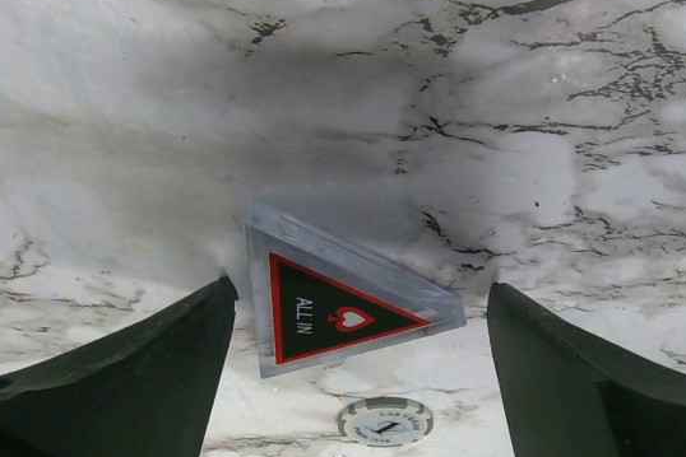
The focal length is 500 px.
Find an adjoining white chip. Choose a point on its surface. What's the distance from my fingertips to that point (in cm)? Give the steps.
Where the fingertips would meet: pixel (359, 294), depth: about 14.9 cm
Adjoining white chip: pixel (381, 421), depth: about 20.7 cm
Forward = object depth - fingertip depth = 20.7 - 14.9 = 5.8 cm
Right of the fingertips: about 0.7 cm
Down from the fingertips: about 6.1 cm
Distance = sqrt(forward^2 + right^2 + down^2) = sqrt(5.8^2 + 0.7^2 + 6.1^2) = 8.4 cm
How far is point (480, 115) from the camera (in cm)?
11.2
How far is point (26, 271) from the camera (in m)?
0.143
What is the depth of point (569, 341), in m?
0.096
